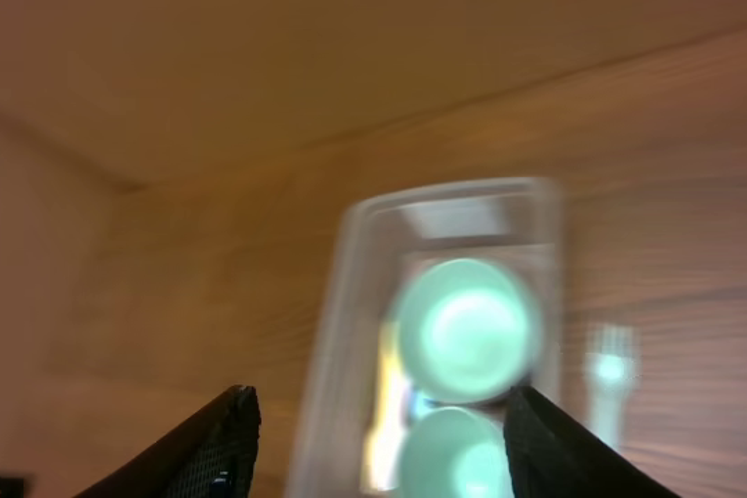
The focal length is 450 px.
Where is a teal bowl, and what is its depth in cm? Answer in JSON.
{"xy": [468, 310], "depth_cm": 41.5}
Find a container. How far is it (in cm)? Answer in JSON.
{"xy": [480, 219], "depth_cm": 40.7}
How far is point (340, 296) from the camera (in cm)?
40.1
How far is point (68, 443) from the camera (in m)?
0.675
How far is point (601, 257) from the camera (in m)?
0.392
